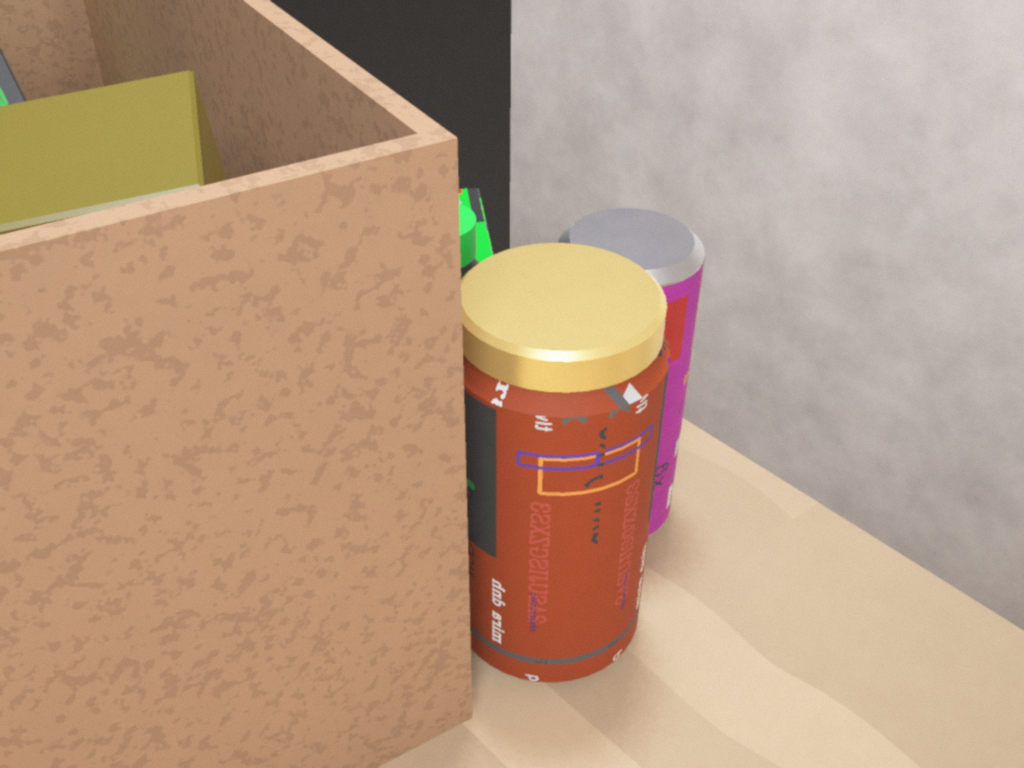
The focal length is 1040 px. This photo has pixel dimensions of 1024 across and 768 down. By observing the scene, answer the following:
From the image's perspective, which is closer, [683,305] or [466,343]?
[466,343]

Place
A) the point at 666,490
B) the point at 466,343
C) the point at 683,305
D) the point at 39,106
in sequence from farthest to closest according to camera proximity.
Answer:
the point at 666,490 > the point at 683,305 > the point at 466,343 > the point at 39,106

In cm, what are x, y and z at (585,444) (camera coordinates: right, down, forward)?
(2.2, 1.8, 30.8)

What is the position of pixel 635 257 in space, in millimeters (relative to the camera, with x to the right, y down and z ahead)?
(43, -44, 364)

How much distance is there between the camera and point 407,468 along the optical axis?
0.937ft

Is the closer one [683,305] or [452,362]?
[452,362]

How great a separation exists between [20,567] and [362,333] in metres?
0.093

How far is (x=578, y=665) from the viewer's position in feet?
1.222

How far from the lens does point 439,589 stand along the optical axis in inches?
12.66

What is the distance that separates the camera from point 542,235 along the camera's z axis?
105.8 cm

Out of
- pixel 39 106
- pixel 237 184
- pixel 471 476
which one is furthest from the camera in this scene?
pixel 471 476

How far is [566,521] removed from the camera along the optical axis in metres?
0.327

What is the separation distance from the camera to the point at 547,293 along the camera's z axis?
31.6cm

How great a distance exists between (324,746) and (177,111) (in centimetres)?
19.8

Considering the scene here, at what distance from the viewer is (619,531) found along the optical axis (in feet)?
1.112

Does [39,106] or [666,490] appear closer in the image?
[39,106]

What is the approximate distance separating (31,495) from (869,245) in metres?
0.667

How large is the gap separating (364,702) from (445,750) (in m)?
0.045

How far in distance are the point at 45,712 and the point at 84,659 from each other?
0.018 meters

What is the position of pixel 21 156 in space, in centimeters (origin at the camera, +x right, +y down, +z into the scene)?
(-11.9, -5.5, 25.3)

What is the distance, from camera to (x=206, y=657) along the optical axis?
0.282 meters

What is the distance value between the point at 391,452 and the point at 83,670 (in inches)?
3.69

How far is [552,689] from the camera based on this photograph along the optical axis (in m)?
0.381
